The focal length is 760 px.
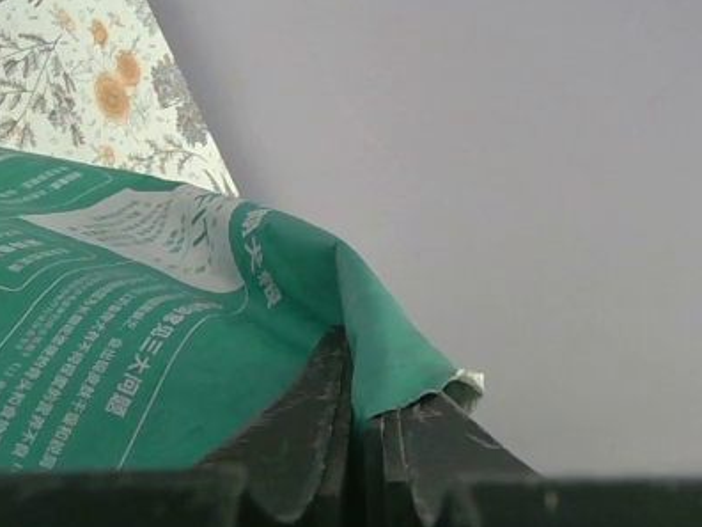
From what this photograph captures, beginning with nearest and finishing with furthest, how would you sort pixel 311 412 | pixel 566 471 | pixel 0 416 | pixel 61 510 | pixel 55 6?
pixel 61 510 → pixel 311 412 → pixel 0 416 → pixel 55 6 → pixel 566 471

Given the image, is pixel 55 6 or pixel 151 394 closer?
pixel 151 394

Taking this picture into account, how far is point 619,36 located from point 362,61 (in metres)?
0.23

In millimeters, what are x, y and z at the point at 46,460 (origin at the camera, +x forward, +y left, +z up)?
(146, 57, -37)

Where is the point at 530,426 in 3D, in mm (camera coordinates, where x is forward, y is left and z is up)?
(887, -211, -190)

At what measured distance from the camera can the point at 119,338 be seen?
158 millimetres

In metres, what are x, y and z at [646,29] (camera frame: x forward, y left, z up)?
(0.624, -0.248, 0.197)

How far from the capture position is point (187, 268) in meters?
0.17

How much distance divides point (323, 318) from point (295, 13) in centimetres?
59.4

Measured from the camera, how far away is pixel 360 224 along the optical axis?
799mm

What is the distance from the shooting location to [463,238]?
776 mm

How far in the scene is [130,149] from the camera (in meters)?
0.64

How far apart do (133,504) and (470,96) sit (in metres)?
0.69

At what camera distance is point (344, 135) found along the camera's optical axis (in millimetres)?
749

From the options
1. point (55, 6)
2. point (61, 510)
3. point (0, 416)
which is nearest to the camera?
point (61, 510)

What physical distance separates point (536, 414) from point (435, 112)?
1.242ft

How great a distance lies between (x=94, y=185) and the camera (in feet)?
0.69

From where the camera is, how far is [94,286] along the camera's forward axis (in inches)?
6.66

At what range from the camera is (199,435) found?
14.7 cm

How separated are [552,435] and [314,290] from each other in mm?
792

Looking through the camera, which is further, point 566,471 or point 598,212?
point 566,471

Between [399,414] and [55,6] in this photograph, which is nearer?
[399,414]

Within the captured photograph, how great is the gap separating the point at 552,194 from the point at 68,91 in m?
0.44
